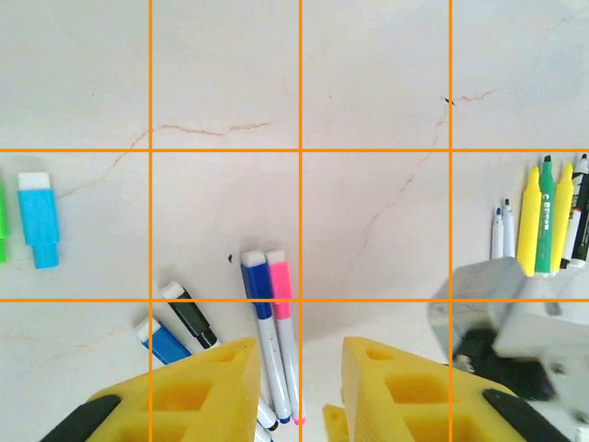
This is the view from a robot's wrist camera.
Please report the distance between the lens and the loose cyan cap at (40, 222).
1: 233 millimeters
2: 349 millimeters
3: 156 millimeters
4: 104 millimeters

3: 156 millimeters

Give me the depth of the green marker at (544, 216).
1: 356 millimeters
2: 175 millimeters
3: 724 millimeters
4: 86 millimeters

1: 356 millimeters

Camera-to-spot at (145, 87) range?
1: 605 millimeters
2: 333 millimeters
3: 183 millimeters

3: 183 millimeters

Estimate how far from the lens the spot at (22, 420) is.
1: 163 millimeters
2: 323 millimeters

1: 163 millimeters

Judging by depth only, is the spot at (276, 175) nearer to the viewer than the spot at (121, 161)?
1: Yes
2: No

2: No

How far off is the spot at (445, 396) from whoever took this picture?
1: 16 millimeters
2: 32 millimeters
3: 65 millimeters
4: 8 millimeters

3: 65 millimeters

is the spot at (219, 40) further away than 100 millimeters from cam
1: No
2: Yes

2: Yes

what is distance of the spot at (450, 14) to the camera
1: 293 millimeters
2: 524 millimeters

1: 293 millimeters

